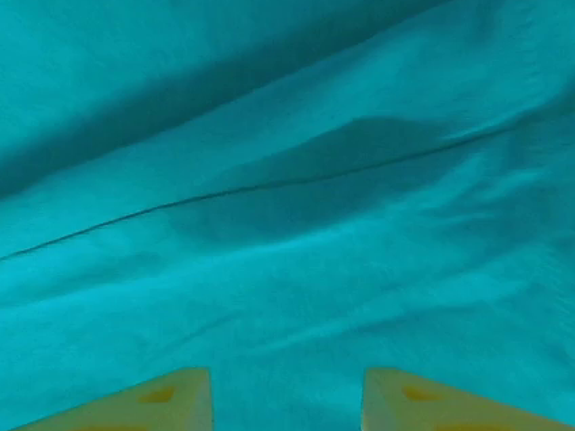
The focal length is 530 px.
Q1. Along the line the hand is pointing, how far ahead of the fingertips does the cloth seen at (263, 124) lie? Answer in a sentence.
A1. The forward distance from the fingertips along the approach axis to the cloth is 5.0cm.

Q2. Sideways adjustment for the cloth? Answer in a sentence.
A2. The sideways correction needed to align the end effector with the cloth is 0.5cm left.

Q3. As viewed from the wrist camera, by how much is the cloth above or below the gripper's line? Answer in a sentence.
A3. In the end effector frame, the vertical misalignment between the approach axis and the cloth is 3.3cm up.

